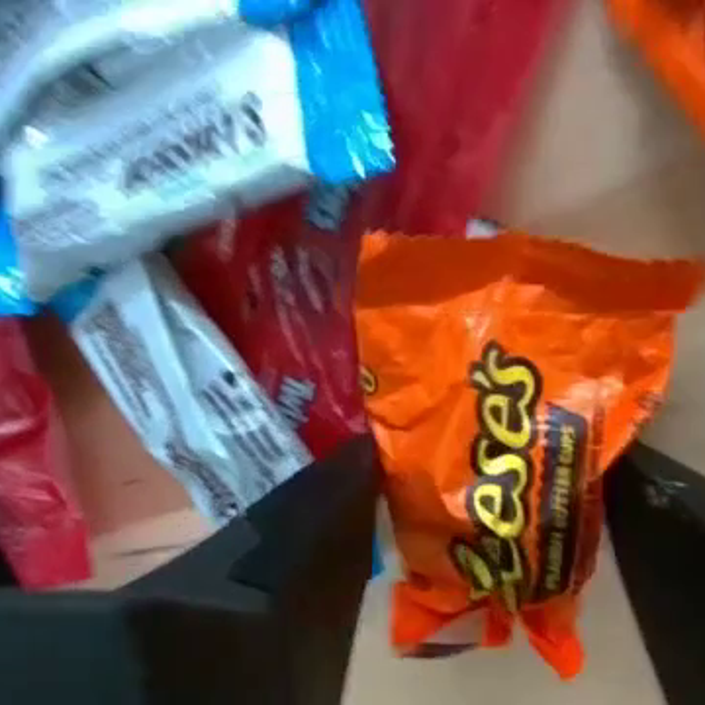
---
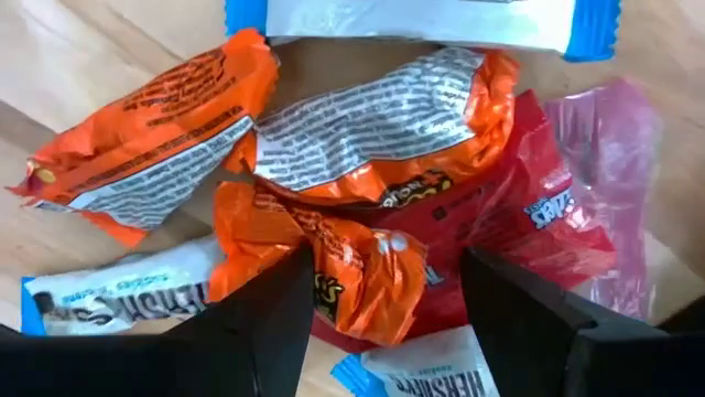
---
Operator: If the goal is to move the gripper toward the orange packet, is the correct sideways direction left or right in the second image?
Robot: Left
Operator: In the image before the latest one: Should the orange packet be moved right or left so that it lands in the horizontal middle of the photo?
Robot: Left
